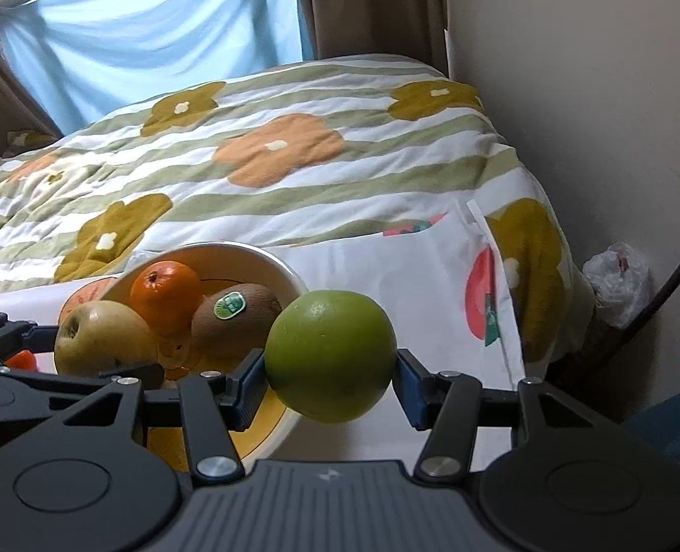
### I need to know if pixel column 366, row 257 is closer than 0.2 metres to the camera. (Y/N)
N

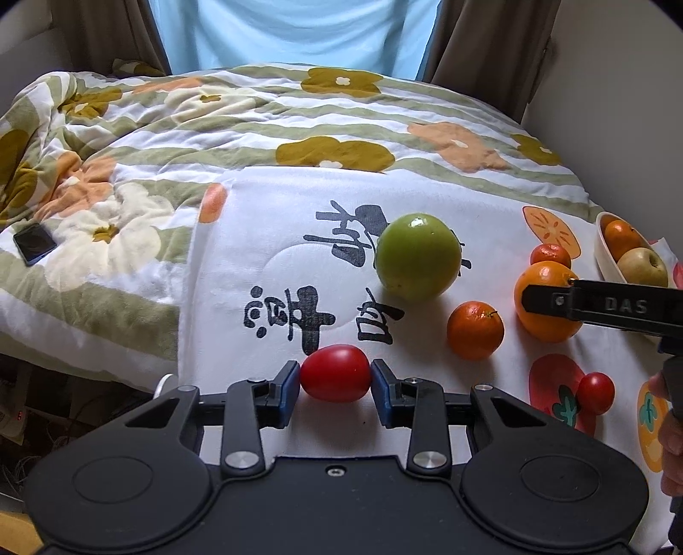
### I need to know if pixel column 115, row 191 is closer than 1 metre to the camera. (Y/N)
Y

